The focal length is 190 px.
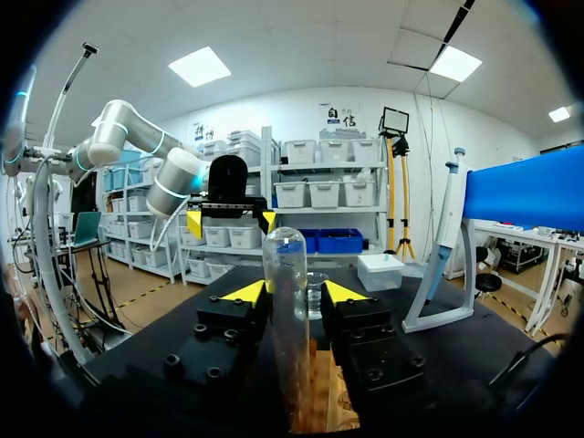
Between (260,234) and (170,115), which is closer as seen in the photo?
(260,234)

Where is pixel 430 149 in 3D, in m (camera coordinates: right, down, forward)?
(1.815, -0.862, 2.032)

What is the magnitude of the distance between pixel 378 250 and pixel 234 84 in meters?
2.691

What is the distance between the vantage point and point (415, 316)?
0.246 metres

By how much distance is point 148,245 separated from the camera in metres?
2.540

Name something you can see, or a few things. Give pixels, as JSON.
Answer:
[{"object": "clear test tube", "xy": [285, 309]}]

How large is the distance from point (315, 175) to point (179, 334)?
2.102 meters

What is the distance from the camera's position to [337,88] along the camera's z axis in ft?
7.259

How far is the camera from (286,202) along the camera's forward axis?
1785 mm

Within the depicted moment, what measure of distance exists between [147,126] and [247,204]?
51.2 centimetres

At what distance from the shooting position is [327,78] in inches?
80.99

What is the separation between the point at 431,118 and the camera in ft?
6.600

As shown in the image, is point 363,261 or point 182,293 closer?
point 363,261

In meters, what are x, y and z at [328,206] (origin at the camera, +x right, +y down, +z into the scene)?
(0.297, -0.057, 1.709)

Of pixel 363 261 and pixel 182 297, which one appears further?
pixel 182 297

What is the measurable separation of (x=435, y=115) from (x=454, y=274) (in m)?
2.252

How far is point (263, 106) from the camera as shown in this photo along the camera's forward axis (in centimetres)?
237.5

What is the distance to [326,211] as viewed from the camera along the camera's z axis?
67.87 inches
